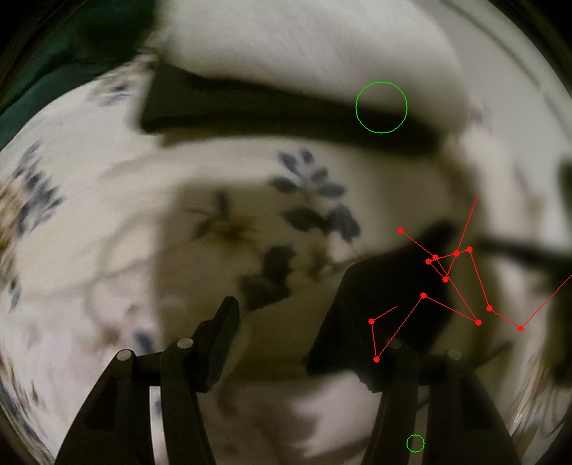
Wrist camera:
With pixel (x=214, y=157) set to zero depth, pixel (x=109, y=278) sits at -4.1 centimetres.
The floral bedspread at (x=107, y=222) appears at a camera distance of 12.7 centimetres.
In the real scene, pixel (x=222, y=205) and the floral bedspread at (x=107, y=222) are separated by 9.6 centimetres, point to point.
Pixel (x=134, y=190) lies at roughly 13.8 centimetres from the camera.
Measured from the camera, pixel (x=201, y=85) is 11.0 centimetres away.
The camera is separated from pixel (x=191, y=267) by 13.5 centimetres.
